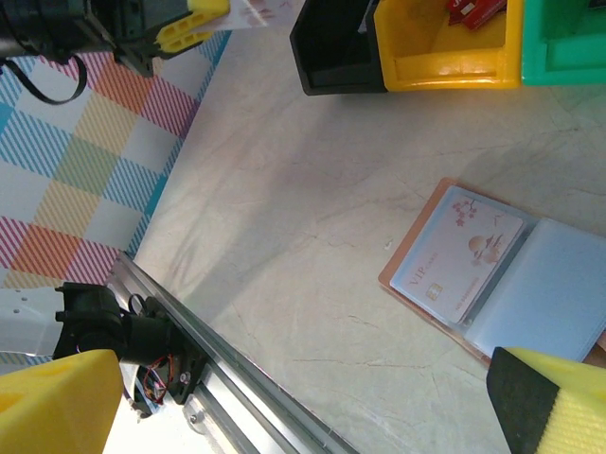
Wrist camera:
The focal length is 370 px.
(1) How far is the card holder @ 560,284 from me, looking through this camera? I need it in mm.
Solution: Around 222 mm
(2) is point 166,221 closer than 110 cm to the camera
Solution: Yes
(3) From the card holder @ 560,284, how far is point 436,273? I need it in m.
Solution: Around 0.080 m
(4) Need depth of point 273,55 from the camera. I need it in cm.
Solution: Around 58.9 cm
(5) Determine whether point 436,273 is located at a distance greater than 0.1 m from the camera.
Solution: Yes
